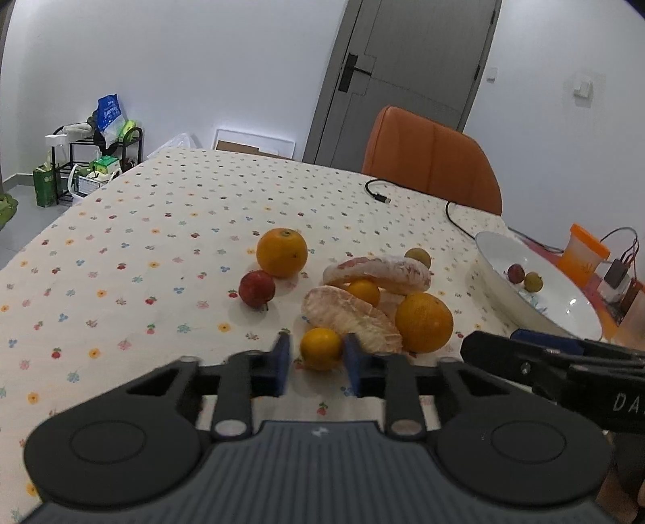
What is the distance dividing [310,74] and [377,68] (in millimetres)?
374

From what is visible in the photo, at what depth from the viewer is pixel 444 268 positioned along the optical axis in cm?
30.8

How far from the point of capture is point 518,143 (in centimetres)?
110.0

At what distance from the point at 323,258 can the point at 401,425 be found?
0.21 meters

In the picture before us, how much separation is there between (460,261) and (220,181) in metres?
0.32

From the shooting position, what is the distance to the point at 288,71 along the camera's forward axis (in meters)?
1.36

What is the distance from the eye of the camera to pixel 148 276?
0.19 meters

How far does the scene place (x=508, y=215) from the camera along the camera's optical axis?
3.837 ft

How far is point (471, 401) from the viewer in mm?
65

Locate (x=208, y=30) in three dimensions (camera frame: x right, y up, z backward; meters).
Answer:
(-0.602, 1.296, -1.157)

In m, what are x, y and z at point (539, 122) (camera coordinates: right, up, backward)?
(0.981, 0.654, -0.948)

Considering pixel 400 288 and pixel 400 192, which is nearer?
pixel 400 288

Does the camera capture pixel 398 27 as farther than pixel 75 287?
Yes

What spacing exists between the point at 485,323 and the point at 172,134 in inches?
71.20

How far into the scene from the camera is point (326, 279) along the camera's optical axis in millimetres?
225

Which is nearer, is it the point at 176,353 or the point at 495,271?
the point at 176,353

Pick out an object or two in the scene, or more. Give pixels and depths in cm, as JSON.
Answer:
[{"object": "pomelo segment", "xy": [355, 319], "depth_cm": 17.8}, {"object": "small orange", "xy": [321, 348], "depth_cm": 14.9}]

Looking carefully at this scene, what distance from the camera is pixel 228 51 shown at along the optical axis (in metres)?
1.25
